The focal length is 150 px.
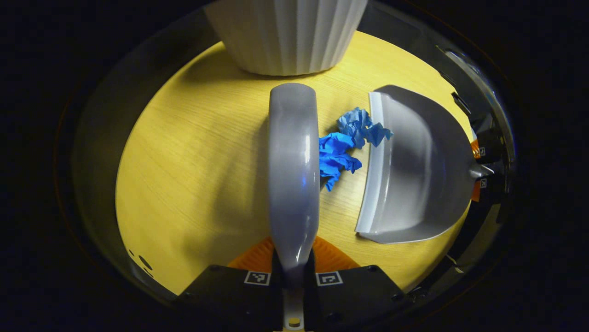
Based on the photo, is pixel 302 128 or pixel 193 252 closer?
pixel 302 128

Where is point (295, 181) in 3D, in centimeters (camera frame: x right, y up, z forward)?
(0.1, -0.9, 8.7)

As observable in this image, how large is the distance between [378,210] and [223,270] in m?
0.168

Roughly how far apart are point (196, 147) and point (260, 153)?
9.3cm

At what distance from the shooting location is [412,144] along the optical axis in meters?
0.158

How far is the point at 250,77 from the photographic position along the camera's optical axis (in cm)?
18.2

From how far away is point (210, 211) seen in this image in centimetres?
15.2

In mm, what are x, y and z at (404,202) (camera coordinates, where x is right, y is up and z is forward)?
(145, -51, 148)

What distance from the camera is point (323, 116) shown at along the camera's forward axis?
6.67 inches

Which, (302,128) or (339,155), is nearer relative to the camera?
(302,128)

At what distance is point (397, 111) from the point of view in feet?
0.542

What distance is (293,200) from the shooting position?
0.281ft

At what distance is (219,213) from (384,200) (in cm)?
19.8

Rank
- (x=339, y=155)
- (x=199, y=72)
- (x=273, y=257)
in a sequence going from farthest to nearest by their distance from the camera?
(x=199, y=72)
(x=339, y=155)
(x=273, y=257)

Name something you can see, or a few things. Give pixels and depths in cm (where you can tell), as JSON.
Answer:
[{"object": "grey broom", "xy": [293, 170], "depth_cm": 8.7}, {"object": "grey dustpan", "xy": [413, 175], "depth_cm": 15.2}, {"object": "white ribbed garbage bin", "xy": [287, 35]}, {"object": "yellow table", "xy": [193, 175], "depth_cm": 15.9}]

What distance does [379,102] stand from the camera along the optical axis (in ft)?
0.550

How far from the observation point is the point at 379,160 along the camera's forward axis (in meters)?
0.157

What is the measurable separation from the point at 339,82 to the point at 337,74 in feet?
0.078
